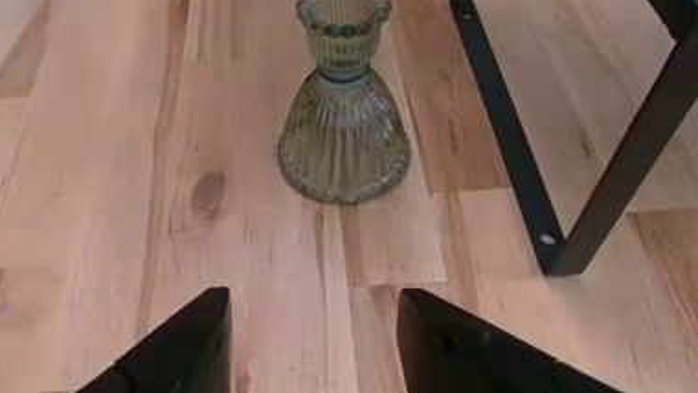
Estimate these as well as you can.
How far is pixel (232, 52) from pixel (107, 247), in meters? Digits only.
0.156
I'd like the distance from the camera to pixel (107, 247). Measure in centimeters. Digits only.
27.9
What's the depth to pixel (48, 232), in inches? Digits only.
11.2
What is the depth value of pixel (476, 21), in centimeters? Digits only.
38.9
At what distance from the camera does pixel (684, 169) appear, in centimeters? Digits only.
31.5
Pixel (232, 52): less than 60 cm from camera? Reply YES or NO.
YES
